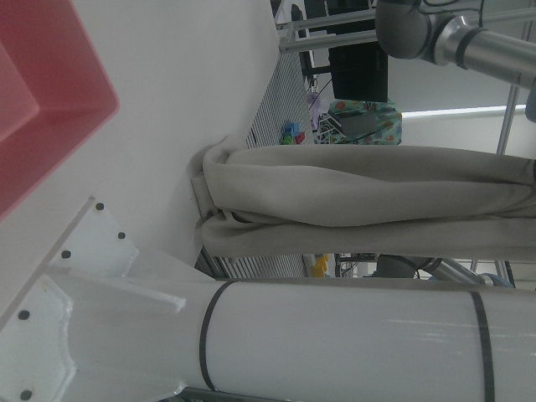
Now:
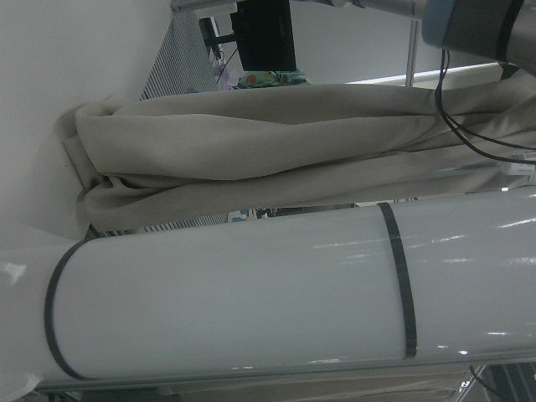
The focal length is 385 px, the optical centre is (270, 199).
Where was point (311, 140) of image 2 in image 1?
[404, 199]
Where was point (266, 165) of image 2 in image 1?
[360, 217]
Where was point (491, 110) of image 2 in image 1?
out of view
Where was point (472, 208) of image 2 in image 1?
out of view
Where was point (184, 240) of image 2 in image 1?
[305, 299]
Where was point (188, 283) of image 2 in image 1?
[309, 336]
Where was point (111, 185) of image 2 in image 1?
[224, 218]
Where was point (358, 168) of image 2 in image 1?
[448, 229]
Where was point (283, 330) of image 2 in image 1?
[382, 388]
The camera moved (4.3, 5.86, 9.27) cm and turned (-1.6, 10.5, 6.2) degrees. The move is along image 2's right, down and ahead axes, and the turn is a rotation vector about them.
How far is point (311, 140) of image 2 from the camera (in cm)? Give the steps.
Match in image 1: (404, 199)
Lens distortion: small
With the camera's turn undone = (404, 199) rotated by (1.6, -10.5, -6.2) degrees = (328, 178)
Disparity in y = 178 - 140 = 38 px
Pixels from centre = 178 - 199 = -21 px
Depth = (focal length * move down - pixels from centre * move ahead) / disparity = (385 * 5.86 - (-21) * 9.27) / 38 = (2256.1 - (-194.67)) / 38 = 2450.77 / 38 = 64.5 cm
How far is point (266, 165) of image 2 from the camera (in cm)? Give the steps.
Match in image 1: (360, 217)
Lens distortion: small
With the camera's turn undone = (360, 217) rotated by (1.6, -10.5, -6.2) degrees = (289, 200)
Disparity in y = 200 - 165 = 35 px
Pixels from centre = 200 - 199 = 1 px
Depth = (focal length * move down - pixels from centre * move ahead) / disparity = (385 * 5.86 - 1 * 9.27) / 35 = (2256.1 - 9.27) / 35 = 2246.83 / 35 = 64.2 cm
